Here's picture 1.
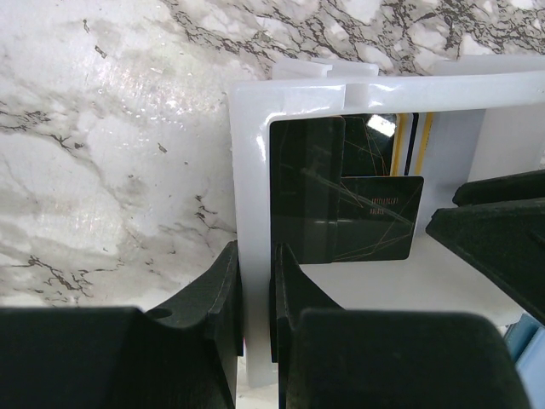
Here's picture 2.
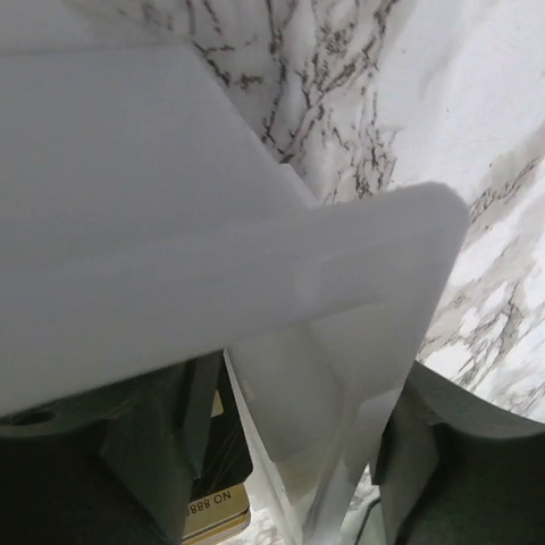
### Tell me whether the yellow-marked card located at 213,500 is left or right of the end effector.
Left!

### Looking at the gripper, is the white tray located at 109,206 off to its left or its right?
It's left for the white tray located at 109,206.

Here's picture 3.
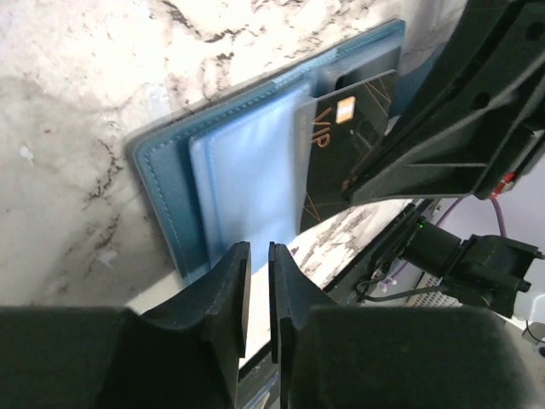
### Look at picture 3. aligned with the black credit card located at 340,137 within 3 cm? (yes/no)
No.

